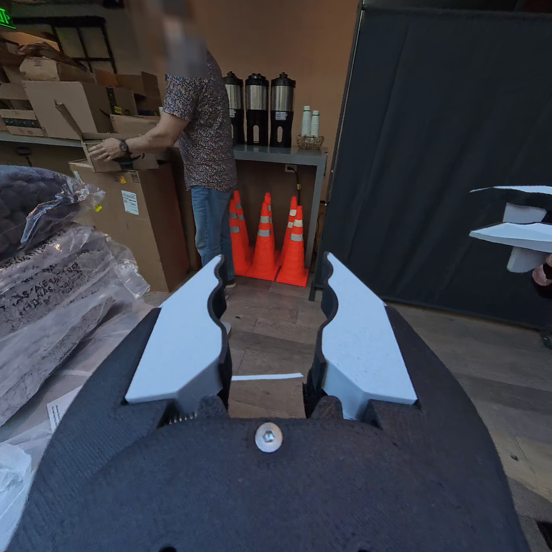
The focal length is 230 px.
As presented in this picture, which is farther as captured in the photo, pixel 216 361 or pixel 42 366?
pixel 42 366

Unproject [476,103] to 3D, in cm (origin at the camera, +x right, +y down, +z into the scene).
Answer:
(104.4, -89.8, 120.8)

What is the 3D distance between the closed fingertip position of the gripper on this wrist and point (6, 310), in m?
0.566

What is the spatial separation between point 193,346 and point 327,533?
0.181 feet

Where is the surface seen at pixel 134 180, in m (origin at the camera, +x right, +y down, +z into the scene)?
(-0.931, -0.624, 1.520)

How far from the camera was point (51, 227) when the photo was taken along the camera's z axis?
0.511 meters

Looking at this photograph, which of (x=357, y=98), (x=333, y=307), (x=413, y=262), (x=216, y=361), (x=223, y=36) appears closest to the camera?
(x=216, y=361)

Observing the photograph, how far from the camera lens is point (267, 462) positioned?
0.046m

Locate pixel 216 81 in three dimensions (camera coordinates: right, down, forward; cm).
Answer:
(-31.8, -103.3, 123.0)

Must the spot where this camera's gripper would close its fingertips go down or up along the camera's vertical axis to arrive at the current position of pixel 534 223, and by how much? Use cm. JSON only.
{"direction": "up", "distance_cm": 3.6}

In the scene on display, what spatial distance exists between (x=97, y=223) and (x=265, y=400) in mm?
1798

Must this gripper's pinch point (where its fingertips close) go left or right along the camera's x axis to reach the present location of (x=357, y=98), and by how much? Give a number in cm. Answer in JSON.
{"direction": "right", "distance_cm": 45.1}

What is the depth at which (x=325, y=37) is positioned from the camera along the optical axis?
3.211 meters

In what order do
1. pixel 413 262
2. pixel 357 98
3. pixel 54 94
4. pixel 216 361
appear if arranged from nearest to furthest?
1. pixel 216 361
2. pixel 357 98
3. pixel 413 262
4. pixel 54 94

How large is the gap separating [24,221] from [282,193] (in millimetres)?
2097

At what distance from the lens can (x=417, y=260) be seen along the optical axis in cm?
173.0

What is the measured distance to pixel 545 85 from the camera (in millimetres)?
1129

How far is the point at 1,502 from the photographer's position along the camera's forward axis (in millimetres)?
370

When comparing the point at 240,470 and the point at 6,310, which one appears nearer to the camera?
the point at 240,470

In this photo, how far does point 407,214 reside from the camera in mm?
1573

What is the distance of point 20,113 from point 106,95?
87.4 cm

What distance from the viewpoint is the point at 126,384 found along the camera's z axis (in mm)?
65

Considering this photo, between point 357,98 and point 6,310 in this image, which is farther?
point 357,98

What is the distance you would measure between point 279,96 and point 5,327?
98.58 inches

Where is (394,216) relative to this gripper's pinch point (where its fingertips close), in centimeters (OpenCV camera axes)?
(81.6, -39.8, 143.9)

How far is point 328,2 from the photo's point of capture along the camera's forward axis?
9.931ft

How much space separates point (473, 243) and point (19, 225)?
217.3 cm
